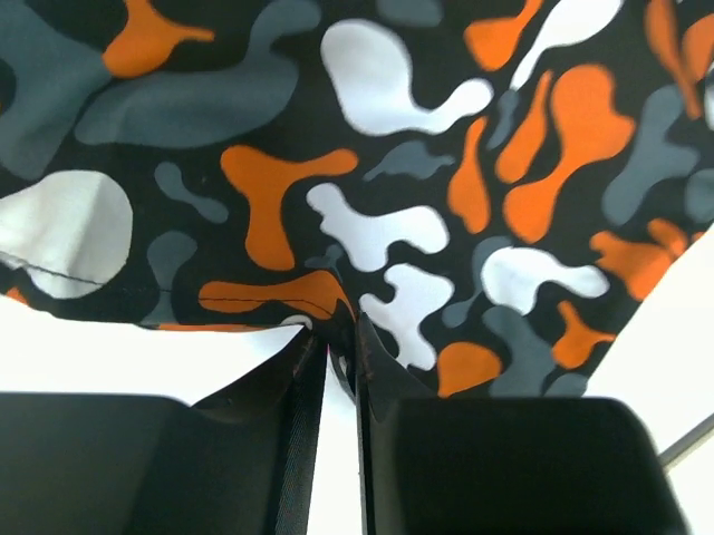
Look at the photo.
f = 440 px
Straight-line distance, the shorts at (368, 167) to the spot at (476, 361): 9.3 centimetres.
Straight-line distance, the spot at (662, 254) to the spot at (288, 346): 16.6 centimetres.
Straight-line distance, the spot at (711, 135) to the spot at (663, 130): 2.5 centimetres.
